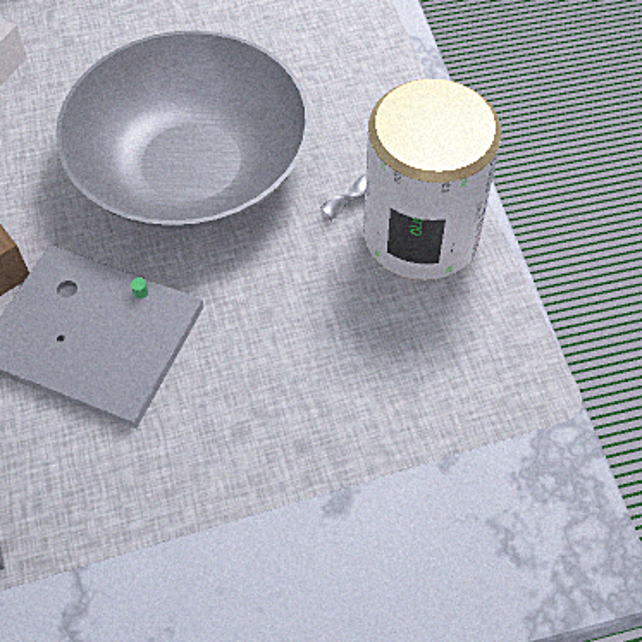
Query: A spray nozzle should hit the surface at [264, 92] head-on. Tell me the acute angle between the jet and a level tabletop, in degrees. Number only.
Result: 39
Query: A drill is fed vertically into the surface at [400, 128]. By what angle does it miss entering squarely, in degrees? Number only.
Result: 0
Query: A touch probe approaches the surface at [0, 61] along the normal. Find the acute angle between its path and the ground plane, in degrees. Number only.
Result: 0
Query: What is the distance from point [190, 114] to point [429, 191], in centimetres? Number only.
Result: 22.1
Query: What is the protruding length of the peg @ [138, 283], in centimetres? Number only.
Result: 1.0
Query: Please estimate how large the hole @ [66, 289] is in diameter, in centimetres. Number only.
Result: 1.2
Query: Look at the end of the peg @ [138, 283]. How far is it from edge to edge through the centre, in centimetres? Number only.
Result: 0.9
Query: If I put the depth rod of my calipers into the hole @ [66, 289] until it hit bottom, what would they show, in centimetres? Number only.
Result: 0.6
